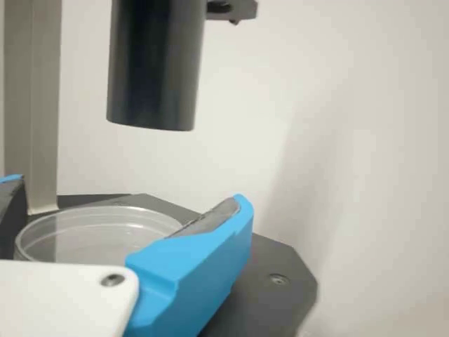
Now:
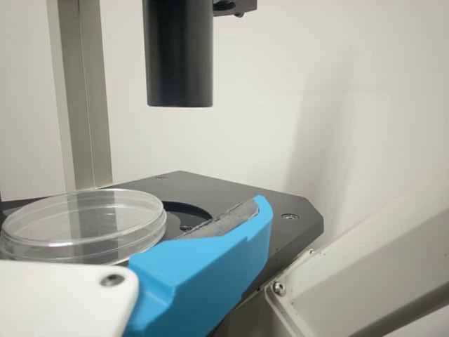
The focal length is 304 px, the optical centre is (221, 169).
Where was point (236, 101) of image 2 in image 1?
[219, 83]
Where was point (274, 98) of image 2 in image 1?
[263, 86]
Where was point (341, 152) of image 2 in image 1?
[330, 156]
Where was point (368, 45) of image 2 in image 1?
[379, 39]
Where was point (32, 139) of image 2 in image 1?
out of view
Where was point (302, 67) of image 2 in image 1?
[299, 53]
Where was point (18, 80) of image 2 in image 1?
out of view
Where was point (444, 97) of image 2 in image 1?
out of view
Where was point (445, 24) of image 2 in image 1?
out of view
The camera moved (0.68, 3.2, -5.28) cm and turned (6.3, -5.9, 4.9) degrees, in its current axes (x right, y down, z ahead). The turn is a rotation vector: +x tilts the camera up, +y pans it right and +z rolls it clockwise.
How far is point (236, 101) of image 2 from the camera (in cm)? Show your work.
In image 1: (219, 83)
Lens distortion: small
Corrected for the turn = (219, 83) rotated by (-6.3, 5.9, -4.9) degrees = (244, 117)
Shift in y = 117 − 101 = 16 px
Pixels from centre = 117 − 169 = -52 px
Depth = (focal length × move down − pixels from centre × move ahead) ÷ shift = (304 × 3.2 − (-52) × (-5.28)) ÷ 16 = (972.8 − 274.56) ÷ 16 = 698.24 ÷ 16 = 43.6 cm
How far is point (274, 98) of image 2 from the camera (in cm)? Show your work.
In image 1: (263, 86)
Lens distortion: small
Corrected for the turn = (263, 86) rotated by (-6.3, 5.9, -4.9) degrees = (288, 115)
Shift in y = 115 − 98 = 17 px
Pixels from centre = 115 − 169 = -54 px
Depth = (focal length × move down − pixels from centre × move ahead) ÷ shift = (304 × 3.2 − (-54) × (-5.28)) ÷ 17 = (972.8 − 285.12) ÷ 17 = 687.68 ÷ 17 = 40.5 cm
